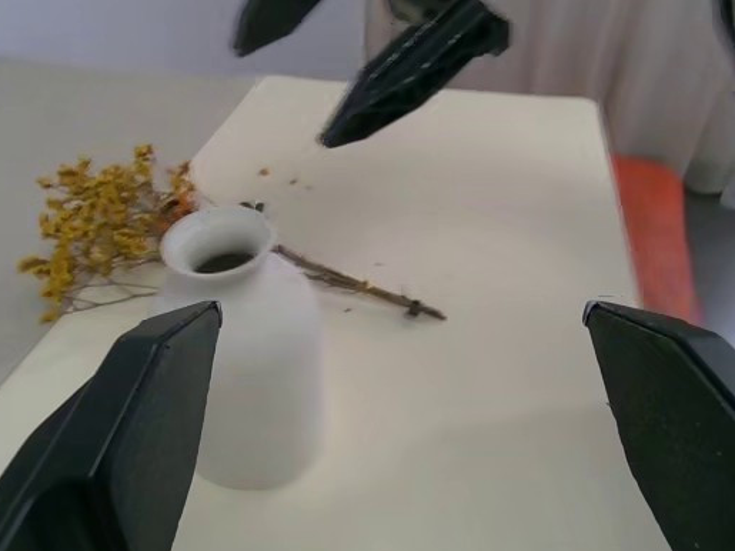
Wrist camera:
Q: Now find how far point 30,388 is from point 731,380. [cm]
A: 39.3 cm
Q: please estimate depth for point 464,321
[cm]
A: 38.6 cm
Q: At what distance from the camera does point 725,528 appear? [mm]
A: 68 mm
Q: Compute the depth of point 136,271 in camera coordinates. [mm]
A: 429 mm
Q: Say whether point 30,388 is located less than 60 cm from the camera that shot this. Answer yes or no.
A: yes
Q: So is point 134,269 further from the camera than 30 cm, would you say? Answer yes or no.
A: yes
